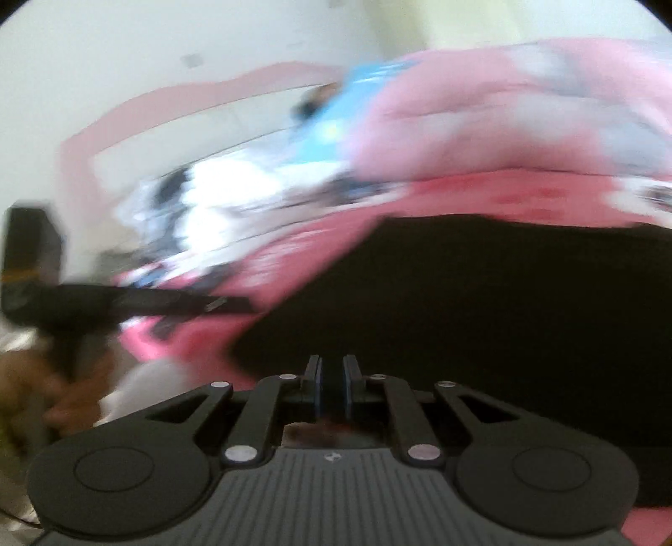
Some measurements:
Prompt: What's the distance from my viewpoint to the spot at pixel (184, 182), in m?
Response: Around 0.651m.

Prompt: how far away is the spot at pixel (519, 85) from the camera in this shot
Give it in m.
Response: Around 0.382m.

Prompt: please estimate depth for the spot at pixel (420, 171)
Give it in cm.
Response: I'd say 55.0cm.

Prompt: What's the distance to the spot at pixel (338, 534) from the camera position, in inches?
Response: About 1.4in.

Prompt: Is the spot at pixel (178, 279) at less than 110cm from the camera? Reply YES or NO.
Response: YES

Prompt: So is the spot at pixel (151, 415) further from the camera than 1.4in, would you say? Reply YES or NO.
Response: YES

